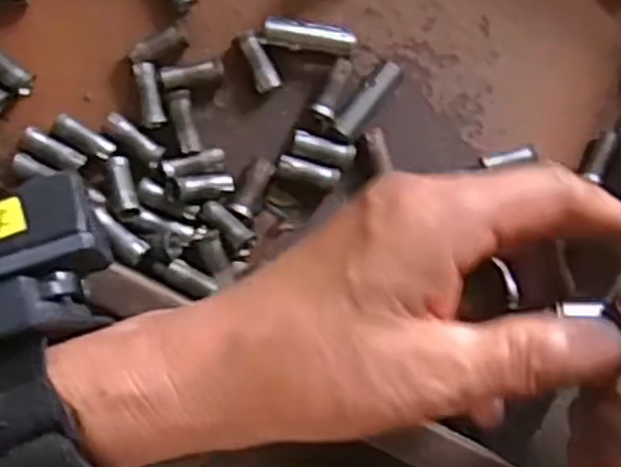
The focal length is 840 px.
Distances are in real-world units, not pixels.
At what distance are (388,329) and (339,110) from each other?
5.95 inches

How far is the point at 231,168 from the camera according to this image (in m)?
0.348

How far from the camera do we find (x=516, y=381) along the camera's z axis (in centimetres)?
22.8

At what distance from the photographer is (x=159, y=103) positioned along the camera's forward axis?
337mm

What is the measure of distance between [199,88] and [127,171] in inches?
1.79

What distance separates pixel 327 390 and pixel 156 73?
0.556ft

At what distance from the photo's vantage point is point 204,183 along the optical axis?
334 millimetres

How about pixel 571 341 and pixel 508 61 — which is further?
pixel 508 61

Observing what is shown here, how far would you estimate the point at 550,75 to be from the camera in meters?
0.376

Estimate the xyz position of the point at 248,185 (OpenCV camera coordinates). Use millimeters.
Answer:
(-25, -20, 343)

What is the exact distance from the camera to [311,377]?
0.725 ft

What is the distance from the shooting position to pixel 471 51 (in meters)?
0.370

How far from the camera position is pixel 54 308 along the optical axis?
23.6 cm

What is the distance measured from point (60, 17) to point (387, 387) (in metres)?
0.207

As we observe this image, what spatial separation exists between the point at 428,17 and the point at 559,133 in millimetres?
77

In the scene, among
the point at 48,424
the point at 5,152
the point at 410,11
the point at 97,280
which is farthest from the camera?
the point at 410,11

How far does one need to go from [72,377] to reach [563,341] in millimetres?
135

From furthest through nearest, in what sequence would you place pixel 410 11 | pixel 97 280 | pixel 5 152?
pixel 410 11 → pixel 5 152 → pixel 97 280

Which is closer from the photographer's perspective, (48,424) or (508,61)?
(48,424)

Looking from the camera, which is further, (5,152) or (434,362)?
(5,152)

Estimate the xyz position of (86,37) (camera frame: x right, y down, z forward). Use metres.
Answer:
(-0.089, -0.077, 0.337)

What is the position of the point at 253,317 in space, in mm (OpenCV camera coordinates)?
(-15, 23, 226)

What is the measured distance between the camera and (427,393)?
221 mm
